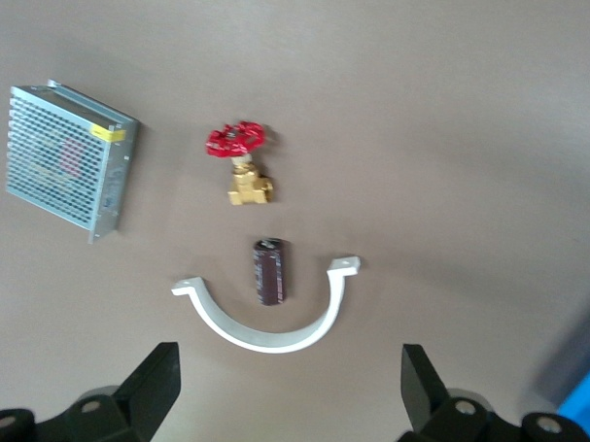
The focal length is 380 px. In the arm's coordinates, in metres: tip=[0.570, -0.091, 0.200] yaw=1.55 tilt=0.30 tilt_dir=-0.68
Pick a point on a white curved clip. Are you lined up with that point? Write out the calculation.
White curved clip: at (260, 341)
Where the gripper would land: (343, 217)
Error right in the picture ~ -0.089 m
Error up in the picture ~ -0.143 m
Picture right, in the arm's axes = (cos(yaw), sin(yaw)) = (cos(1.55), sin(1.55)) = (0.021, 1.000)
Picture up, in the arm's axes = (-sin(yaw), cos(yaw)) = (-1.000, 0.021)
Move = error right * picture right + error up * picture up = -0.089 * (0.021, 1.000) + (-0.143) * (-1.000, 0.021) = (0.141, -0.092) m
Target = tip + move = (0.570, -0.091) + (0.141, -0.092) = (0.711, -0.183) m
Length of the move = sqrt(0.141**2 + (-0.092)**2) = 0.168 m
Lined up (within 0.02 m)? 0.168 >= 0.02, so no
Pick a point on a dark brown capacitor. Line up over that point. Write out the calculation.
Dark brown capacitor: at (268, 249)
Where the gripper would land: (343, 217)
Error right in the picture ~ -0.069 m
Error up in the picture ~ -0.029 m
Picture right, in the arm's axes = (cos(yaw), sin(yaw)) = (cos(1.55), sin(1.55)) = (0.021, 1.000)
Picture up, in the arm's axes = (-sin(yaw), cos(yaw)) = (-1.000, 0.021)
Move = error right * picture right + error up * picture up = -0.069 * (0.021, 1.000) + (-0.029) * (-1.000, 0.021) = (0.028, -0.070) m
Target = tip + move = (0.570, -0.091) + (0.028, -0.070) = (0.598, -0.161) m
Length of the move = sqrt(0.028**2 + (-0.070)**2) = 0.075 m
Lined up before moving (within 0.02 m)? 0.075 >= 0.02, so no
